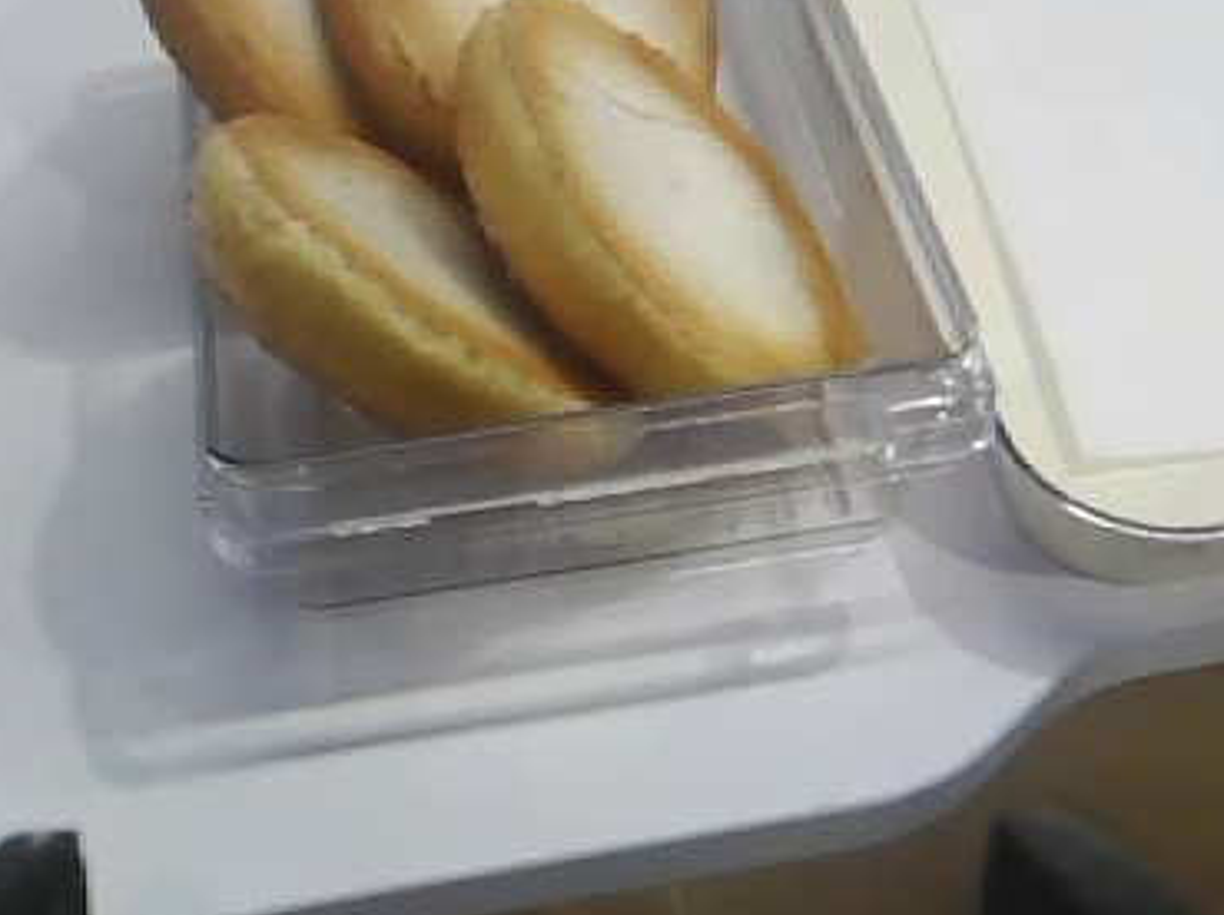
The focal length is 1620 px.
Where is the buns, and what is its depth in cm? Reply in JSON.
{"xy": [529, 190], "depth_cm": 27.9}
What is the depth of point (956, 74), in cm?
38.5
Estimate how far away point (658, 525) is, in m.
0.300
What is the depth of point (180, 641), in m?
0.311
